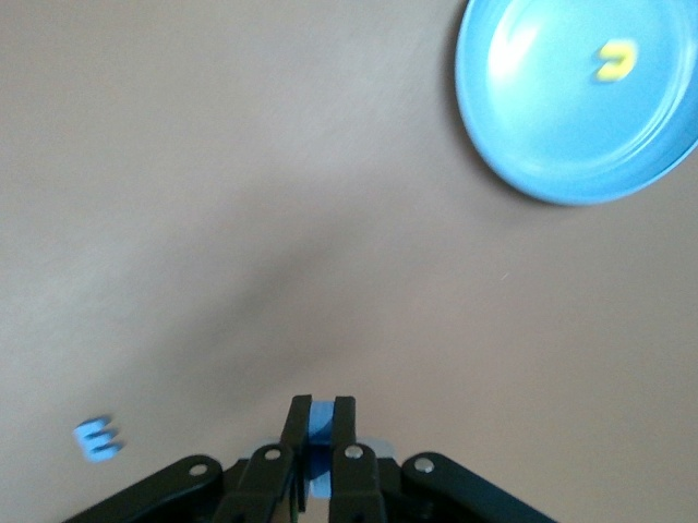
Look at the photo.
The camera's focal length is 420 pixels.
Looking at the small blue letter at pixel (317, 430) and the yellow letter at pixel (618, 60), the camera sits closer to the small blue letter.
